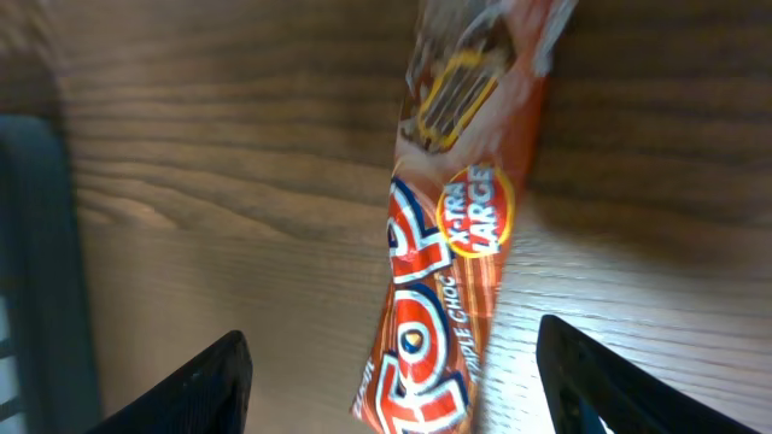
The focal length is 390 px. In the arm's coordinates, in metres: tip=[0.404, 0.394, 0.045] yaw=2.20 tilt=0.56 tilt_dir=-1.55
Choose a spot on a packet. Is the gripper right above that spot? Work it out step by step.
Packet: pixel (478, 68)
Where the gripper would land: (427, 317)
Gap right in the image ≈ 0.014 m
Gap up in the image ≈ 0.073 m
Image right, in the arm's axes = (cos(yaw), sin(yaw)) = (cos(2.20), sin(2.20)) = (-0.589, 0.808)
Image up, in the arm's axes = (-sin(yaw), cos(yaw)) = (-0.808, -0.589)
Move = gap right × image right + gap up × image up = 0.014 × (-0.589, 0.808) + 0.073 × (-0.808, -0.589) = (-0.067, -0.032) m
New position = tip + move = (0.404, 0.394) + (-0.067, -0.032) = (0.337, 0.362) m
Distance to move = √((-0.067)² + (-0.032)²) = 0.074 m
Lined up (within 0.02 m)? 0.074 ≥ 0.02, so no
